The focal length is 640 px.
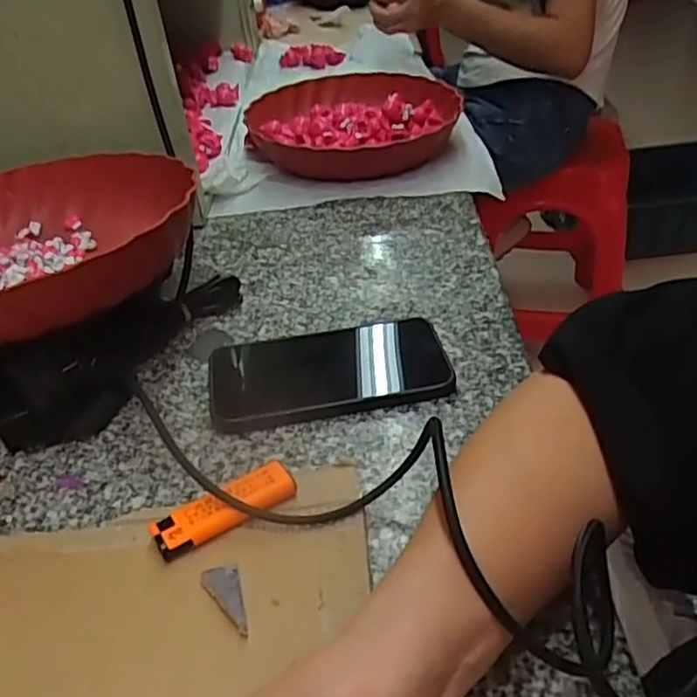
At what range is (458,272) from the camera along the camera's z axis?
1.823ft

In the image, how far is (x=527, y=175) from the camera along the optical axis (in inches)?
48.40

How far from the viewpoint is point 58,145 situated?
62.5 cm

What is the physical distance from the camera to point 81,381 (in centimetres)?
42.3

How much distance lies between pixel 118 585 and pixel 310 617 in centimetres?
10.2

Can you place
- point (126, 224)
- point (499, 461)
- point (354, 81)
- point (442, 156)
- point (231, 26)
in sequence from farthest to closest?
point (231, 26) → point (354, 81) → point (442, 156) → point (126, 224) → point (499, 461)

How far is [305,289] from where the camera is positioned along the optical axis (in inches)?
21.66

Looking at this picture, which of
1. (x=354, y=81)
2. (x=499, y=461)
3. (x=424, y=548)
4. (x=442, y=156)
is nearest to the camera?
(x=424, y=548)

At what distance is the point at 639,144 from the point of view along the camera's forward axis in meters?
2.189

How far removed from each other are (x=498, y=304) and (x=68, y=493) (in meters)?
0.338

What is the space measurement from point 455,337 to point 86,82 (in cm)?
38.4

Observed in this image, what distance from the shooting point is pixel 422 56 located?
1214 millimetres

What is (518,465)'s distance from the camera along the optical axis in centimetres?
30.0

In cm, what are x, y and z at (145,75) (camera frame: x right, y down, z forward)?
(-16.1, -21.6, 51.0)

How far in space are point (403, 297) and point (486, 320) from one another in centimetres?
7.2

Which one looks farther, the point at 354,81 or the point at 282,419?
the point at 354,81

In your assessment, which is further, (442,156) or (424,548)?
(442,156)

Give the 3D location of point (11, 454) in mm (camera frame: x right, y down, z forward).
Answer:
(-218, 69, 418)

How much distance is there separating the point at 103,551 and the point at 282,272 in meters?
0.296

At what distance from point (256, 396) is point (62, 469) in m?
0.141

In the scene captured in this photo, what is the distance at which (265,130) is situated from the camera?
78.6cm

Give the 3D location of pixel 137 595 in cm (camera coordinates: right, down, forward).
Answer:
(-10.7, 12.5, 32.7)
